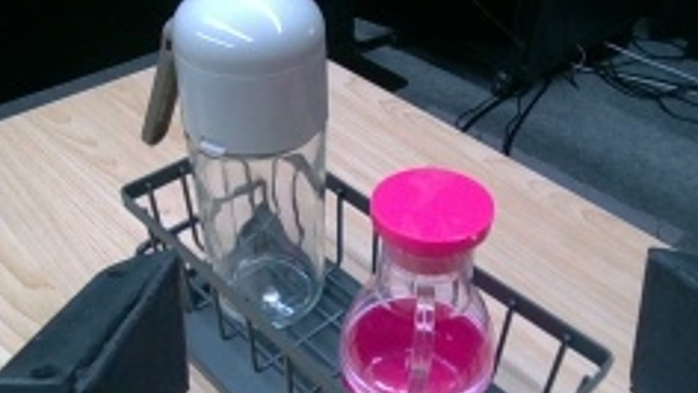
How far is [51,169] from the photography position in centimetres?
51.1

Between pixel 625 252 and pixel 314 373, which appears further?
pixel 625 252

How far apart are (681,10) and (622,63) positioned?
29.0 centimetres

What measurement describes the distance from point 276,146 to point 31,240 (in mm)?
277

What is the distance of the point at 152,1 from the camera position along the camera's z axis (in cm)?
107.9

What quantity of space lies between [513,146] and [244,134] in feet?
4.890

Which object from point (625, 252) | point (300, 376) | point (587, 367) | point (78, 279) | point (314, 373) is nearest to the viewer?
point (314, 373)

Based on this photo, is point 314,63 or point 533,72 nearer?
point 314,63

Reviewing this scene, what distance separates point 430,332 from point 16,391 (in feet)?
0.608

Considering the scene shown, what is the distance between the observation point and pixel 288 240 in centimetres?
29.4

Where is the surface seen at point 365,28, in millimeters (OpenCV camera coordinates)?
(51, -527, 2063)

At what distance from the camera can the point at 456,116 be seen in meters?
1.755

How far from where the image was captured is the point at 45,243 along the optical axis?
444 mm

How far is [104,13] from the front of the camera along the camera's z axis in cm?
102.2

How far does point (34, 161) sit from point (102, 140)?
0.182 ft

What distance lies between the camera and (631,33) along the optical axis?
212.6 cm

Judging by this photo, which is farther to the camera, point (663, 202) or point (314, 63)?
point (663, 202)

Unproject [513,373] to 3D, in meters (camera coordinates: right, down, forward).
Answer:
(0.095, 0.103, 0.367)

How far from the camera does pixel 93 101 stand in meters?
0.592

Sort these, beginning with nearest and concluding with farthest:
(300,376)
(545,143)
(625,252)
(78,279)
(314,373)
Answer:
(314,373), (300,376), (78,279), (625,252), (545,143)

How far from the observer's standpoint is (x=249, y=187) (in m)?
0.265

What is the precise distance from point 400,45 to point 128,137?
1.598 metres

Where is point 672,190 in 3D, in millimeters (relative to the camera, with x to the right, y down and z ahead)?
(768, -13, 1525)
